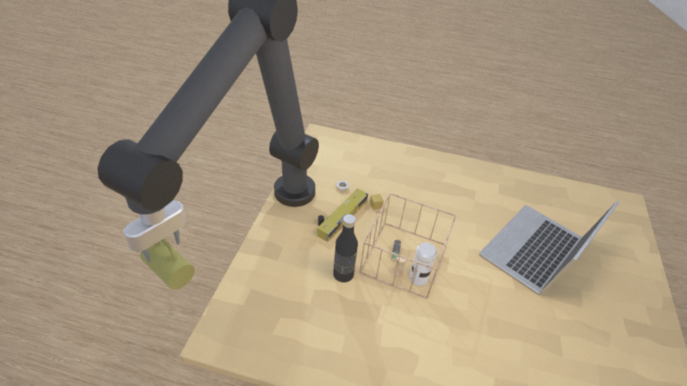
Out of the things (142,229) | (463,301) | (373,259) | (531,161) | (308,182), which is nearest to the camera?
(142,229)

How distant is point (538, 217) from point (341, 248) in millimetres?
717

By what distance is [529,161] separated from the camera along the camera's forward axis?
275.3 centimetres

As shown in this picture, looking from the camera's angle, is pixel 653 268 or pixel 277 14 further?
pixel 653 268

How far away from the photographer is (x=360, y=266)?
51.75 inches

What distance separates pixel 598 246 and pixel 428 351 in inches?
27.39

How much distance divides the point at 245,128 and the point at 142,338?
1.392m

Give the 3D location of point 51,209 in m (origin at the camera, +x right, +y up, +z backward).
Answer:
(-1.405, -0.079, -2.255)

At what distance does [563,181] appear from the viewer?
5.525ft

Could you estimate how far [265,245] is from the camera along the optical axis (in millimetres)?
1387

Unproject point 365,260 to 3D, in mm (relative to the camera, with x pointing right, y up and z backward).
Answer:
(64, -197, -1363)

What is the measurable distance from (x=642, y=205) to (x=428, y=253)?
903 millimetres

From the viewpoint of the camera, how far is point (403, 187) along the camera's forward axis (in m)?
1.607

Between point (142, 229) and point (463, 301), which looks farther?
point (463, 301)

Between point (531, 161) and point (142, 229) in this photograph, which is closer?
point (142, 229)

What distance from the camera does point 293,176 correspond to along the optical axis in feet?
4.749

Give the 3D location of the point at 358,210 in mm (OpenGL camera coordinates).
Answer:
(48, -58, -1512)

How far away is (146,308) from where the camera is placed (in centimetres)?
190.7

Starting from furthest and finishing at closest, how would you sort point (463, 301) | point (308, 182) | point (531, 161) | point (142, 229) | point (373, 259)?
point (531, 161)
point (308, 182)
point (373, 259)
point (463, 301)
point (142, 229)

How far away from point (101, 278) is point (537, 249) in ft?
5.676

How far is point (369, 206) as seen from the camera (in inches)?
60.26

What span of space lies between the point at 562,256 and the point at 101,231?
6.369ft

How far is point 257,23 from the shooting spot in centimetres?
98.1
